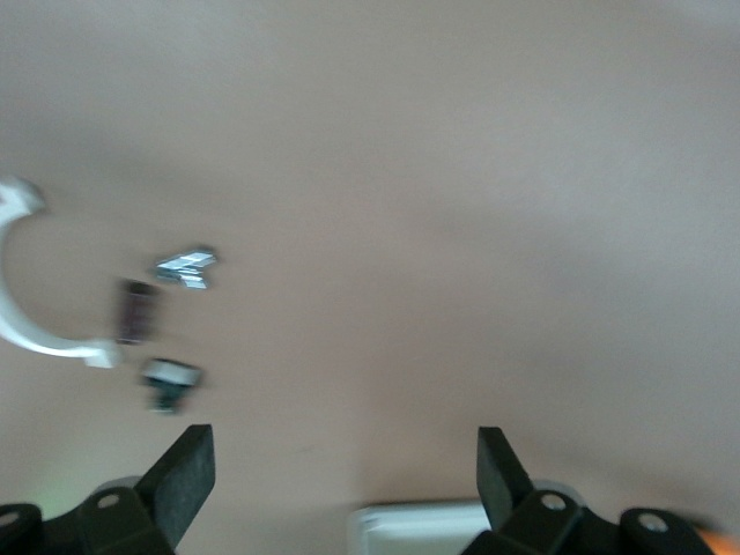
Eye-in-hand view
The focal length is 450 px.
Distance of the metal fitting seen at <185, 267> from the lens?
Close to 442mm.
So which is further, the white curved bracket seen at <39, 340> or pixel <343, 46>?
It's the white curved bracket seen at <39, 340>.
Find the distance between pixel <179, 183> and the camera.
Close to 429mm.
Which is closer to where the photo was taken from, pixel <302, 452> or pixel <405, 154>?
Pixel <405, 154> is closer.
Pixel <449, 456> is how far from the camera?
About 554mm from the camera.
Determine whether pixel <450, 525> is positioned farther from the camera than pixel <723, 133>. Return a boolean.
true
